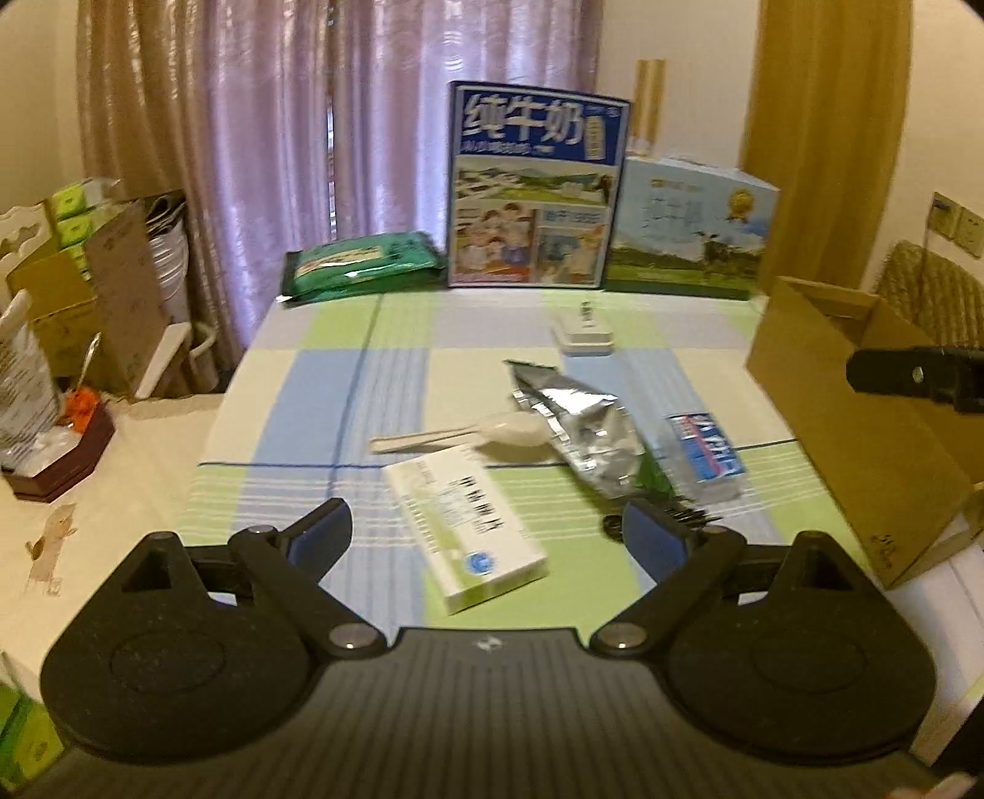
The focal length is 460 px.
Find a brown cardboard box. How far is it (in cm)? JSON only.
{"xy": [117, 303], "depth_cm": 79.5}
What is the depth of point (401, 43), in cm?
109.1
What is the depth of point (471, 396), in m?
0.442
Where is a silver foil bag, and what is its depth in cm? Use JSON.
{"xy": [596, 436], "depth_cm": 35.8}
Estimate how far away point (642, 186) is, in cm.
54.7
